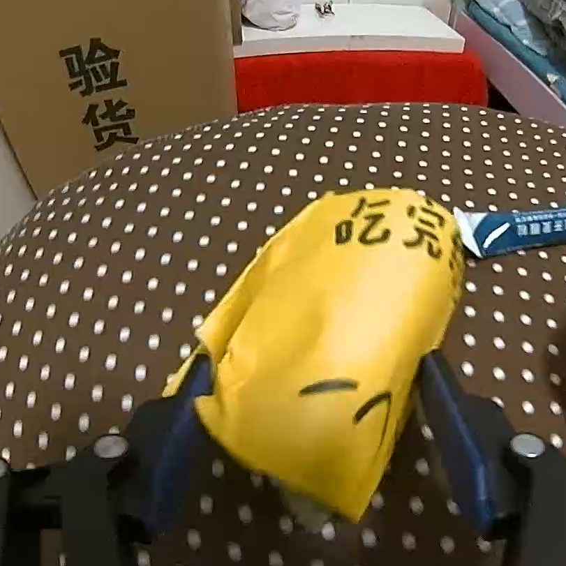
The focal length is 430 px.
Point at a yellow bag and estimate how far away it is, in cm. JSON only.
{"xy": [318, 340], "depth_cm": 9.5}
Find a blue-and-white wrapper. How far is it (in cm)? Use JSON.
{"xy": [488, 232], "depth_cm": 16.6}
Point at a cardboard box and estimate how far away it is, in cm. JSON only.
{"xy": [97, 18], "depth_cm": 52.6}
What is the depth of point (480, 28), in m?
1.18
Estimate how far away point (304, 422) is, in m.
0.09
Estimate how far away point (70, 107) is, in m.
0.63
